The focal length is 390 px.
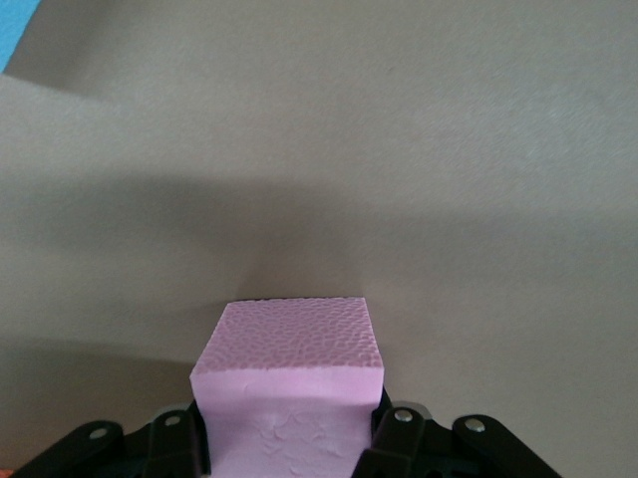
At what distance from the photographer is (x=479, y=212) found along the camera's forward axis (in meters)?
0.164

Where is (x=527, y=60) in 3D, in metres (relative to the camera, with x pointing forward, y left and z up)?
(0.153, -0.083, 0.072)

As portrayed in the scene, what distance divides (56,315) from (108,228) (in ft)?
0.164

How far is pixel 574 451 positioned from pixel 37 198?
0.899ft

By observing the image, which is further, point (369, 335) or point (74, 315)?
point (74, 315)

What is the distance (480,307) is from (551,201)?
54 millimetres

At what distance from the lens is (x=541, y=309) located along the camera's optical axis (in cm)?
17.1

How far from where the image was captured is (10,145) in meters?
0.164

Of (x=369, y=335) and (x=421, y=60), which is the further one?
(x=421, y=60)

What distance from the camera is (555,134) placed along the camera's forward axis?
0.158 metres

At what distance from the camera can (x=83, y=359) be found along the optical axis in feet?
0.591

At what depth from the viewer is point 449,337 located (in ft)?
0.572

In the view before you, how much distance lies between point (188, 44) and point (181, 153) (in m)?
0.044

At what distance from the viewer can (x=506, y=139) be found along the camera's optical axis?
15.9 cm

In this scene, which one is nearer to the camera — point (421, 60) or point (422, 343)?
point (421, 60)

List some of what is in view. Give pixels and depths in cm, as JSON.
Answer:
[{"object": "pink foam cube", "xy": [288, 383], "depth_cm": 11.2}]

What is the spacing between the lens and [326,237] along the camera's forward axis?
0.547 ft

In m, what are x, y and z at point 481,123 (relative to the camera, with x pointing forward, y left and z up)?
(0.158, -0.066, 0.048)
